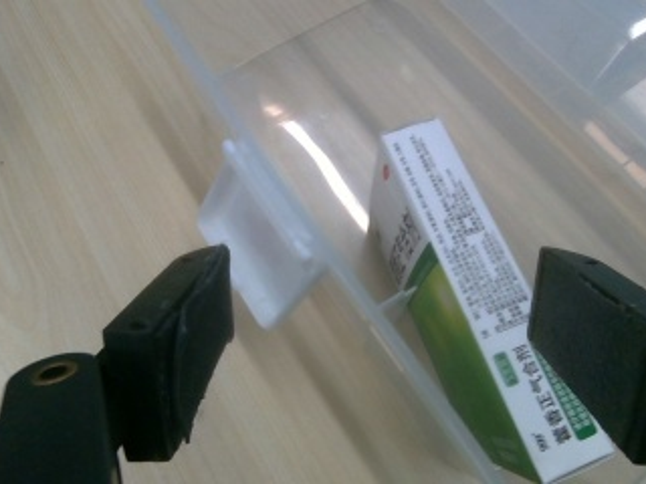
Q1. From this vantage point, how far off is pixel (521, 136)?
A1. 0.295 meters

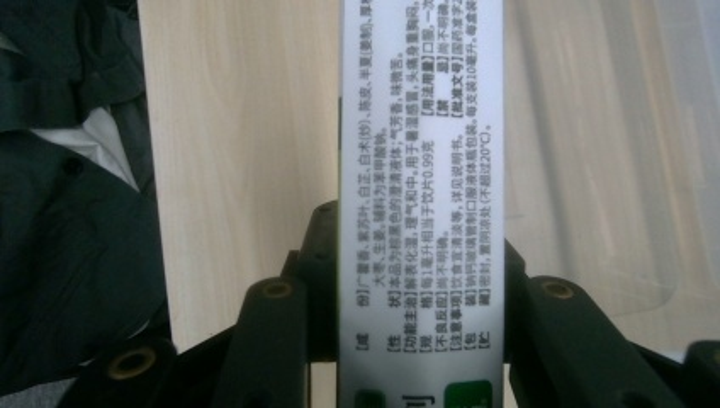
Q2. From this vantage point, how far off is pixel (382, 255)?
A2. 0.068 meters

